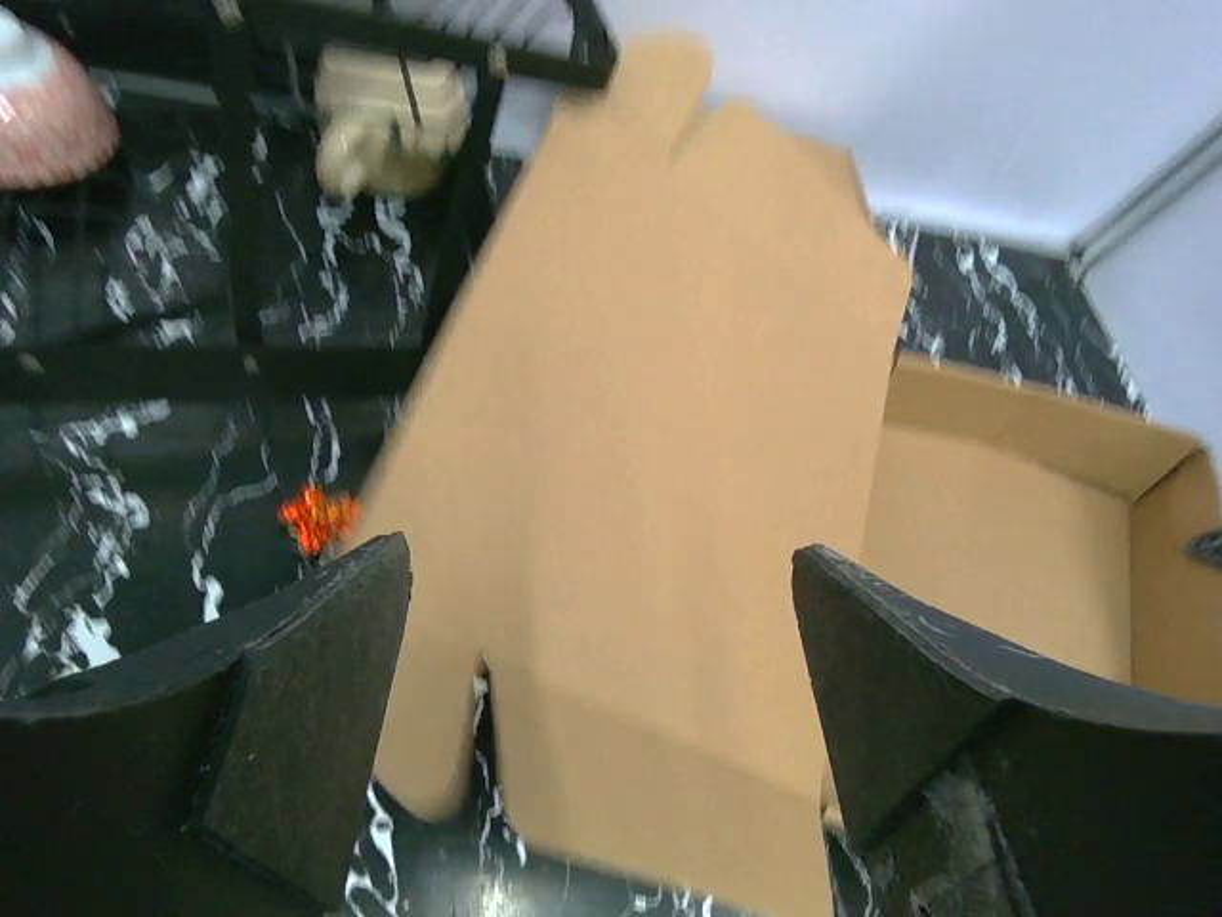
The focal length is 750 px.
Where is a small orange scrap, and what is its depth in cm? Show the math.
Pixel: (319, 516)
Edges: (295, 534), (346, 494)
Apparent size = √((346 − 295)² + (534 − 494)²) = 65 px
Physical size ≈ 3.7 cm
Distance from the camera = focal length × physical size / apparent size = 750 × 3.7 / 65 = 42.7 cm
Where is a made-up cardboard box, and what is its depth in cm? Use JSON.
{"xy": [1037, 514], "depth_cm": 47.2}
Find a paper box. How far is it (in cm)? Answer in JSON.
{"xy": [642, 411], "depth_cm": 31.6}
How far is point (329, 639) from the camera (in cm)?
11.1
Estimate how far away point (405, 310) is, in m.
0.514
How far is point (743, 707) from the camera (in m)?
0.312
